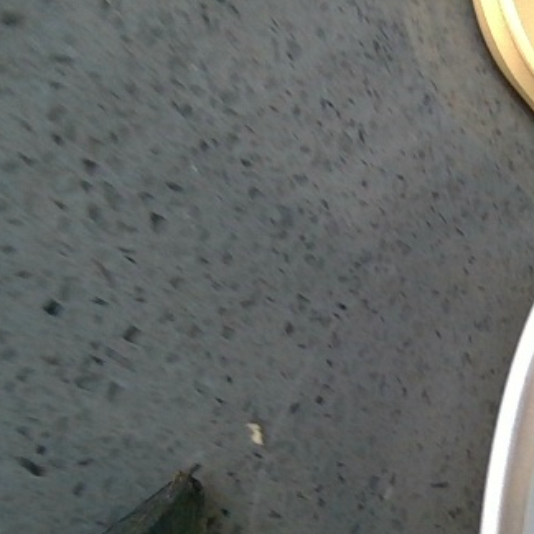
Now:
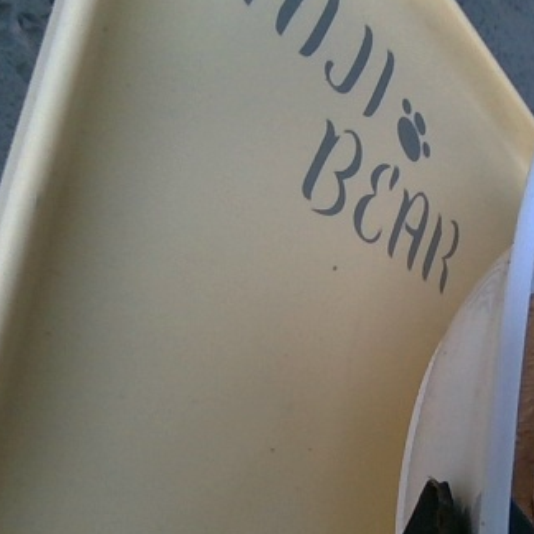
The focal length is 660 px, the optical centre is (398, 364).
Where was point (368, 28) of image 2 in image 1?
out of view
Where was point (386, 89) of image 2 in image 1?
out of view
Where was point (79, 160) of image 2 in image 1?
out of view
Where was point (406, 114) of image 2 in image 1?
out of view
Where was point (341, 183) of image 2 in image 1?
out of view
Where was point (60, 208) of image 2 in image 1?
out of view
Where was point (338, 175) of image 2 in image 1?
out of view
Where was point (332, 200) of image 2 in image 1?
out of view
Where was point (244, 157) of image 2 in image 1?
out of view
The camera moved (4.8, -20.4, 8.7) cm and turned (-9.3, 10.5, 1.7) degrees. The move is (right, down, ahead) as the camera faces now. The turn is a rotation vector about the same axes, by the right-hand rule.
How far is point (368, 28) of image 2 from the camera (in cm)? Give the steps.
In image 1: out of view, so can't triangulate
Estimated depth ≈ 16.0 cm
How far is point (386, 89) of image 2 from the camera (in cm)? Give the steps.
In image 1: out of view, so can't triangulate
Estimated depth ≈ 16.6 cm
